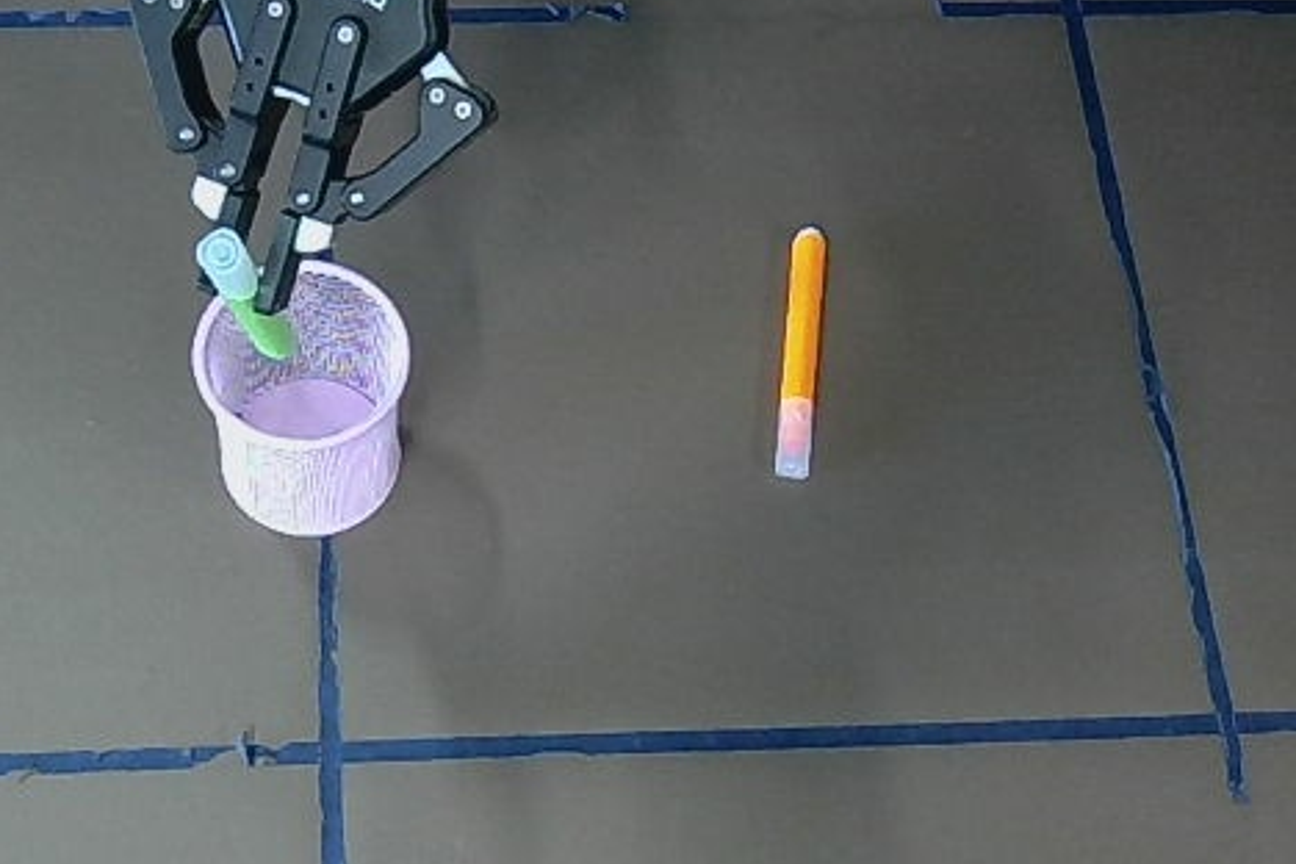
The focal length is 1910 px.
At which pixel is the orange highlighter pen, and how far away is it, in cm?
(798, 378), 91.6 cm
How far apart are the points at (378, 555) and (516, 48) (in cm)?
29.7
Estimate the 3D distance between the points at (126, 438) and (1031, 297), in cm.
44.9
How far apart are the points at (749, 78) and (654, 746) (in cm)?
36.6
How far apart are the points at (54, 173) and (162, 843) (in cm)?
34.6
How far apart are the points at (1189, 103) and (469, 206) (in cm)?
38.6
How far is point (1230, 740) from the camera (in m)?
0.852
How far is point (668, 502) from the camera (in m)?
0.890
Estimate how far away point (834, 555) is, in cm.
88.7
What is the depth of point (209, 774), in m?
0.824
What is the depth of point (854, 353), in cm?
92.5
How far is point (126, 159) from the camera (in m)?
0.956
